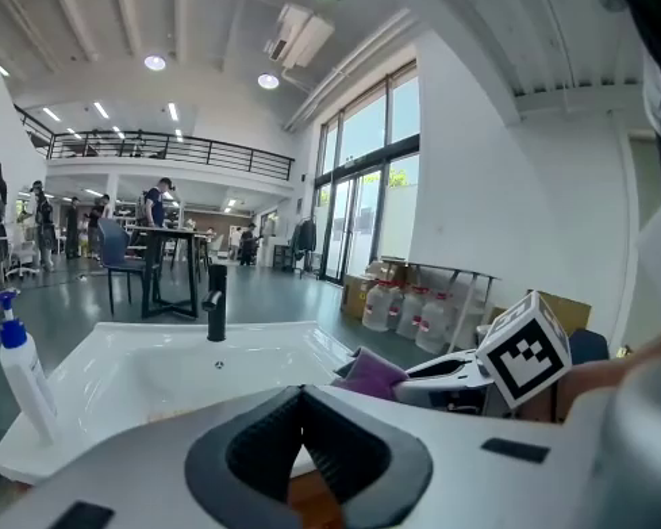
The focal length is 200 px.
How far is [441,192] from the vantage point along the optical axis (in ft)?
7.740

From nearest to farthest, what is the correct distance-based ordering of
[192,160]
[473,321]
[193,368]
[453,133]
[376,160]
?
[193,368] → [473,321] → [453,133] → [376,160] → [192,160]

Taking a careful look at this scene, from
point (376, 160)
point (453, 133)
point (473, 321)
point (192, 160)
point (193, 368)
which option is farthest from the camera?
point (192, 160)

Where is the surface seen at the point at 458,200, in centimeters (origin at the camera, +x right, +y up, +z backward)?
(147.6, 73.5, -217.9)

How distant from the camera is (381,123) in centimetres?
360.8

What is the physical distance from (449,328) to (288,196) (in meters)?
5.614

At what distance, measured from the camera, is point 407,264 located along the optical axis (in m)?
2.418

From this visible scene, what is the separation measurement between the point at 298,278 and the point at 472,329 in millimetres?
3625

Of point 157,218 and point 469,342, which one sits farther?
point 157,218

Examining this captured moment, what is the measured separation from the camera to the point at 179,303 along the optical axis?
159.1 cm

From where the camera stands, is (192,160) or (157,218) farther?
(192,160)

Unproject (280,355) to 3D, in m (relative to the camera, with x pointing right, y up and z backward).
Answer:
(-0.109, -0.205, -0.422)

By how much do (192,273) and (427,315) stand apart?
210.3cm

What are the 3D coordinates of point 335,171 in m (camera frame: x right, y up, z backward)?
(0.166, 2.182, -4.629)

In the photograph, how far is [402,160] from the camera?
10.784 feet

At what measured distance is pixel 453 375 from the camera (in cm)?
19.3

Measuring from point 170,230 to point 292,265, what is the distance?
4.476 metres

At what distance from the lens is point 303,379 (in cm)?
37.8

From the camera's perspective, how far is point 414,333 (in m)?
1.925

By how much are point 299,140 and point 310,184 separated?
1802mm

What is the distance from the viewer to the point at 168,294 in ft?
6.310

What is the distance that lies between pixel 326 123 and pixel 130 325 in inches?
250.95
